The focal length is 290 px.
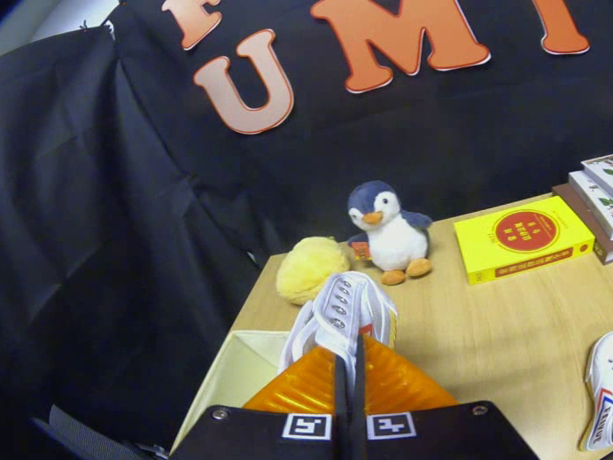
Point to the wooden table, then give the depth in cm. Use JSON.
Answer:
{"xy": [508, 329], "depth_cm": 34.0}

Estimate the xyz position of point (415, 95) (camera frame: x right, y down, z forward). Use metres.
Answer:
(0.240, -0.353, 0.562)

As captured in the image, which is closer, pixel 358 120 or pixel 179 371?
pixel 358 120

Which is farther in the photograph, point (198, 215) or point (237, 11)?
point (198, 215)

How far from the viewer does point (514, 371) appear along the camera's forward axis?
278 millimetres

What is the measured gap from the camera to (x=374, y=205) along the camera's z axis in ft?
1.66

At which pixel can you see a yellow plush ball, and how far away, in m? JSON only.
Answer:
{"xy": [309, 268], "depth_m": 0.560}

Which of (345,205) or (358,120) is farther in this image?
(345,205)

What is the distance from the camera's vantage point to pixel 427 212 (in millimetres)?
744

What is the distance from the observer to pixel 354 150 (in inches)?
28.32

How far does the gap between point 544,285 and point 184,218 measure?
1.04m

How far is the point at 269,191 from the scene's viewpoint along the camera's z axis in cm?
95.5

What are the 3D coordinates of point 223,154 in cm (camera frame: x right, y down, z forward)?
(-28.1, -28.1, 91.2)

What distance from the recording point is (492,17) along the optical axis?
0.36 metres

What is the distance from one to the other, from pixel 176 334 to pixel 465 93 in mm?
1197

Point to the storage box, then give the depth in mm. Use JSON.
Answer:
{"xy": [234, 384], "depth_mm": 374}

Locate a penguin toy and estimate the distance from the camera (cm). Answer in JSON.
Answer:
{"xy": [390, 234], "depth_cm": 52.9}

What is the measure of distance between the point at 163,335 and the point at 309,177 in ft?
2.57

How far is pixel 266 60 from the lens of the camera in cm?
63.3

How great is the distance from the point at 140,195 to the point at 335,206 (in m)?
0.68

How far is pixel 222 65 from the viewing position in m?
0.68
